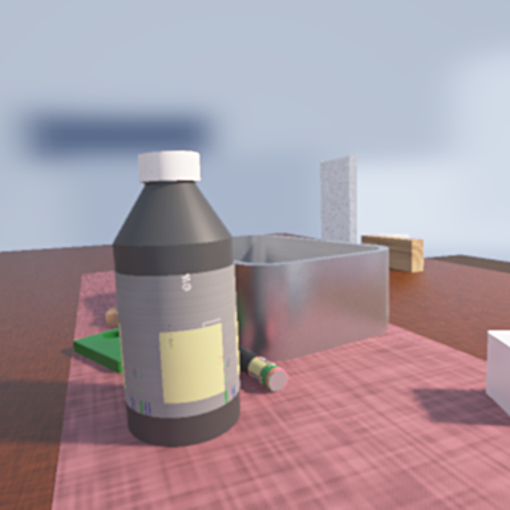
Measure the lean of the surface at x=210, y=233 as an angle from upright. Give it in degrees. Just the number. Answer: 33
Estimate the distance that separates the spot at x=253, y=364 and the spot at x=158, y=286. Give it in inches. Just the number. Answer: 4
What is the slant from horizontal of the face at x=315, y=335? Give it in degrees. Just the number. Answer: 90
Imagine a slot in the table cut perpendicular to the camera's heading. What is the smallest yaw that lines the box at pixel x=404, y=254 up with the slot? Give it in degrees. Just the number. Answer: 66
